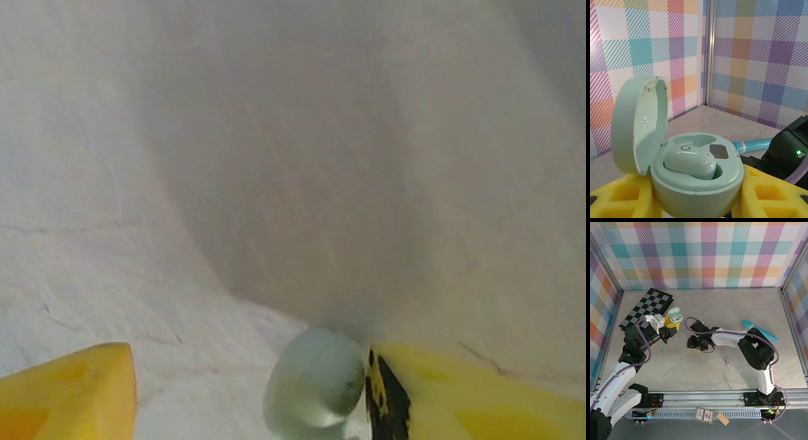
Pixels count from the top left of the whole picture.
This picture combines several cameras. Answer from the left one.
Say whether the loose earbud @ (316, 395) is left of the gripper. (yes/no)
no
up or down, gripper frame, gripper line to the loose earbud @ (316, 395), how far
0.5 cm down in the wrist view.
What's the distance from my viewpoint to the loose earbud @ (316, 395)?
Around 9.4 cm.
